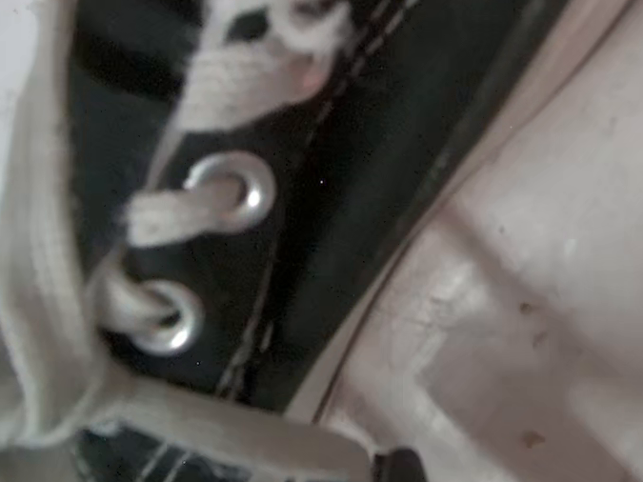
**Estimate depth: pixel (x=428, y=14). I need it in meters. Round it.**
0.07 meters

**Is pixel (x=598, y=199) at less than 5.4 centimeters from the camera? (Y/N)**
N

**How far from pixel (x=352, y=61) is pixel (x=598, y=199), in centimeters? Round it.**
5 centimeters

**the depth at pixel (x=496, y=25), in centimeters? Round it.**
7 centimeters

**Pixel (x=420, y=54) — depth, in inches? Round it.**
3 inches

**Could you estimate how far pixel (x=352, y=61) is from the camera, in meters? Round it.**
0.07 meters

